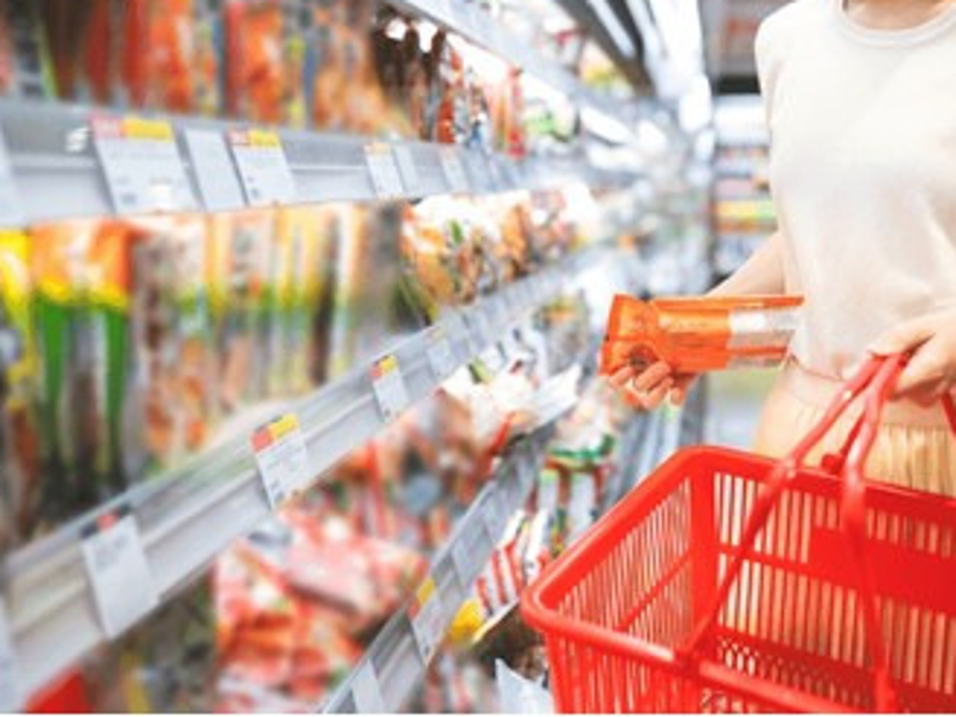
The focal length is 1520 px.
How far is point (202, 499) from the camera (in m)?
1.106
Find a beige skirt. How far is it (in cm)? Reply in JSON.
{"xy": [934, 447], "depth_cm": 128.5}
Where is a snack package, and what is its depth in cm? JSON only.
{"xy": [80, 362], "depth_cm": 103.0}
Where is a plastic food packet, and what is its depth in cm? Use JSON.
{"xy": [698, 333], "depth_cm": 134.9}
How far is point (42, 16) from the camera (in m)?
1.006
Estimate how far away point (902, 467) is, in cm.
129.3
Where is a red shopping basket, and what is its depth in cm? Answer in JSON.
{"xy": [846, 593], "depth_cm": 126.5}
